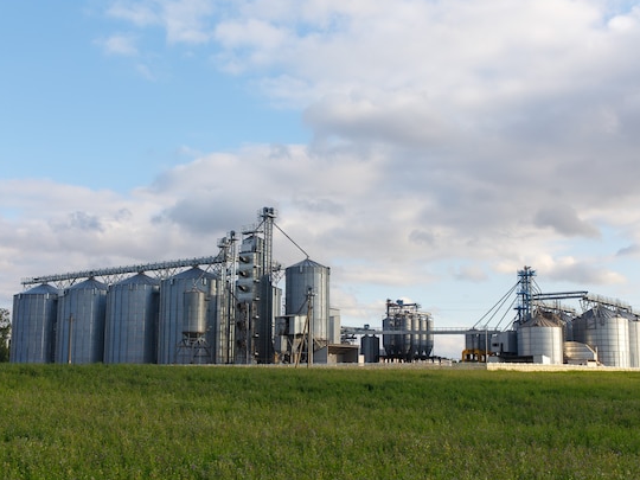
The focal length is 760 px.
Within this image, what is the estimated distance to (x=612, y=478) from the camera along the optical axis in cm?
1795

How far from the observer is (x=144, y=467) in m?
19.1

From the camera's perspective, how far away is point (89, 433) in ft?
78.8

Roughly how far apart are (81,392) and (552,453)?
2564 cm

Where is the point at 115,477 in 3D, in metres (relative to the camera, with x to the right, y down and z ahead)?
(-4.73, 5.50, 17.80)

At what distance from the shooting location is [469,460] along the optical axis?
19526 millimetres

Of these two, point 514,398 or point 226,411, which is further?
point 514,398

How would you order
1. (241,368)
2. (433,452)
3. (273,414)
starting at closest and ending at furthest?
(433,452)
(273,414)
(241,368)

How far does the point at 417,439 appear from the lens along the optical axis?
23.1m

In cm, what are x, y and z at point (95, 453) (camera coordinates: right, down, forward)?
(-600, 571, 2055)

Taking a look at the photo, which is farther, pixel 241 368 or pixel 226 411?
pixel 241 368

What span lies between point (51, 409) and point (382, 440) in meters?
13.4

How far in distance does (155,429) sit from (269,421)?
5.23 m

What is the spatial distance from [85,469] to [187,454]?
269 cm

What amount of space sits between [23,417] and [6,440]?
3.09 meters

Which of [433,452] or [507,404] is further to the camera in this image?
[507,404]

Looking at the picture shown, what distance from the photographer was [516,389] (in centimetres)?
4256

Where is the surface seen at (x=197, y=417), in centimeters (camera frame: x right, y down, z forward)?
(-443, 644, 2772)

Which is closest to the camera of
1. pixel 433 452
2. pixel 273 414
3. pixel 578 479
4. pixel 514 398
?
pixel 578 479

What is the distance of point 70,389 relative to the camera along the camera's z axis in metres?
40.4

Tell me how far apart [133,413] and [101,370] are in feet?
71.3

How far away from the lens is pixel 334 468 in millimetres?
18873

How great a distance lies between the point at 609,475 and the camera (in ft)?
58.7
